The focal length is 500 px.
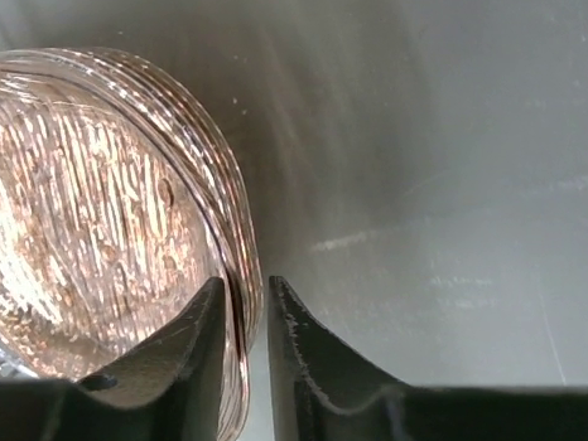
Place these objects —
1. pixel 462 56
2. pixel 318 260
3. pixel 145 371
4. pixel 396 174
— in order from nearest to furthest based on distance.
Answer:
pixel 145 371 < pixel 462 56 < pixel 396 174 < pixel 318 260

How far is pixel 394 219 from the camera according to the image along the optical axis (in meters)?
0.17

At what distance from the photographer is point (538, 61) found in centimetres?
13.9

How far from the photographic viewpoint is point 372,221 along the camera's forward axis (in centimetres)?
17.4

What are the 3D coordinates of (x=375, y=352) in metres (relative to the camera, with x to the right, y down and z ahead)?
(0.031, 0.051, 0.195)

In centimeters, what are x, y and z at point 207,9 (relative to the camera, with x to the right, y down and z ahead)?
(-3.0, -7.2, 16.7)

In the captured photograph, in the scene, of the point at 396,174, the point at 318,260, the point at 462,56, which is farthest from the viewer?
the point at 318,260

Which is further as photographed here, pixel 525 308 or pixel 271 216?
pixel 271 216

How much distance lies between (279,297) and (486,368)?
98mm

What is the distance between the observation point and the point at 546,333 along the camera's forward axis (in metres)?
0.17

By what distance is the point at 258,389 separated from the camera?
228mm

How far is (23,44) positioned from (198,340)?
175 millimetres

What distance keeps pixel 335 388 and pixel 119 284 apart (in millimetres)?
144

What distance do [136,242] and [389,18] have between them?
0.12 meters

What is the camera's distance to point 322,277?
0.19m

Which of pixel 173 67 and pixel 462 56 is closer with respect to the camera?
pixel 462 56

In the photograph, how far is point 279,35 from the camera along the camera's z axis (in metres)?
0.16

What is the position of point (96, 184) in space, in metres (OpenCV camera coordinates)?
(-0.072, -0.013, 0.176)

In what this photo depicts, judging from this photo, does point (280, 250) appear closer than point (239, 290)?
No

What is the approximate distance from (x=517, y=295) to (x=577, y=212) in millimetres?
33

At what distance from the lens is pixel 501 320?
6.74 inches

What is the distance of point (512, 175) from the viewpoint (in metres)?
0.15

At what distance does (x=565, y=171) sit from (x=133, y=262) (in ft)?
0.49
